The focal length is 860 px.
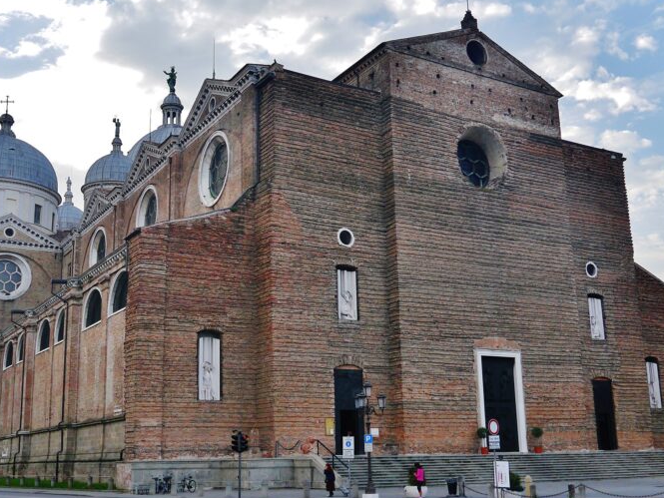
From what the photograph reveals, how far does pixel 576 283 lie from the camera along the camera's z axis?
121ft

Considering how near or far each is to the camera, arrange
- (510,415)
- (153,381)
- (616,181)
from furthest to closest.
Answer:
1. (616,181)
2. (510,415)
3. (153,381)

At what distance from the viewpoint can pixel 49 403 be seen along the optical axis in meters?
38.6

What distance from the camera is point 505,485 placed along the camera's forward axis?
69.5 feet

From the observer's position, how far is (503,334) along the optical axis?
1330 inches

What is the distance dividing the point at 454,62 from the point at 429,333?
11.6 meters

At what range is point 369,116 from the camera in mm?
33735

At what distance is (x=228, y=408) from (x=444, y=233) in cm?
1080

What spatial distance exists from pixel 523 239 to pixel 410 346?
7.71 m

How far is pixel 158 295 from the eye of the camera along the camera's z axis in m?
28.9

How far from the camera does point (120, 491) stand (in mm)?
27855

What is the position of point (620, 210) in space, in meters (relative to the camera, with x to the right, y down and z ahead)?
(13.14, -1.78, 39.91)

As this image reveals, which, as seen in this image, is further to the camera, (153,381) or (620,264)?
(620,264)

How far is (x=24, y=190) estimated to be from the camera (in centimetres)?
5863

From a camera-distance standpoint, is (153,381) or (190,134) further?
(190,134)

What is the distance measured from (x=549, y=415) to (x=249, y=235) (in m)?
13.7

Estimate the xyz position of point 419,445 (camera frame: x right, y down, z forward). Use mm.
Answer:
(3096, 6948, 30521)

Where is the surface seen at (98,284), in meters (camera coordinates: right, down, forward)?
(-9.66, 1.48, 35.13)

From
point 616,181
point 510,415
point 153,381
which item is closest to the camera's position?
point 153,381

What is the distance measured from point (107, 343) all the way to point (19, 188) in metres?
29.2

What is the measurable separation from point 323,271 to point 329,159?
4.33 m

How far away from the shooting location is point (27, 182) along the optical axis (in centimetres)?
5867
